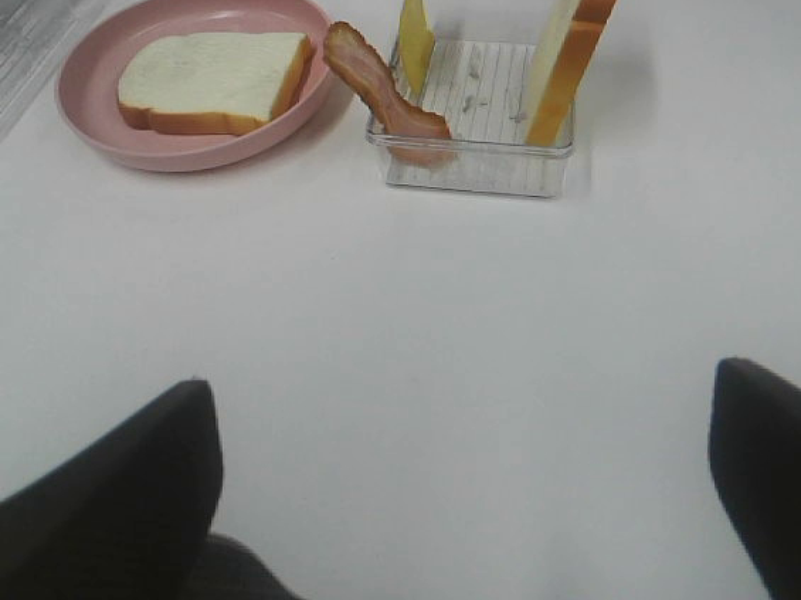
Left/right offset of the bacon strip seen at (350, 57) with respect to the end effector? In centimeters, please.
left 5.6

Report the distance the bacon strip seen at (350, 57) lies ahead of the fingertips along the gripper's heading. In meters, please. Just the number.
0.348

